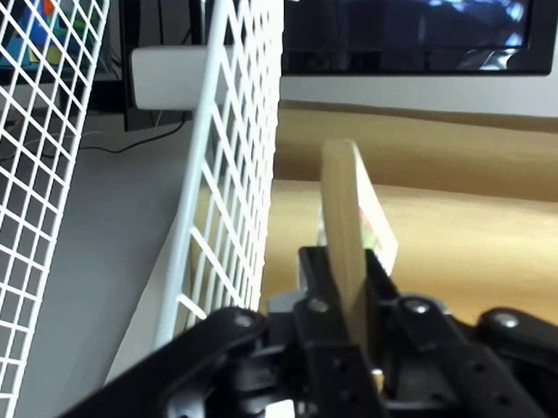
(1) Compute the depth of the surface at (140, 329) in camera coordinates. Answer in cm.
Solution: 73.3 cm.
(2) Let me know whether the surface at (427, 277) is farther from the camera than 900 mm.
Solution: no
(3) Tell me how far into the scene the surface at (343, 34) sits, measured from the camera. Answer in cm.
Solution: About 101.1 cm.
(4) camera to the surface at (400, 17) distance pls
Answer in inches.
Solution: 39.1 in from the camera.
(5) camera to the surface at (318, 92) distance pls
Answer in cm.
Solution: Approximately 104.7 cm.
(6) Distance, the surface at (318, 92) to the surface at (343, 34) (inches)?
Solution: Close to 4.4 in.
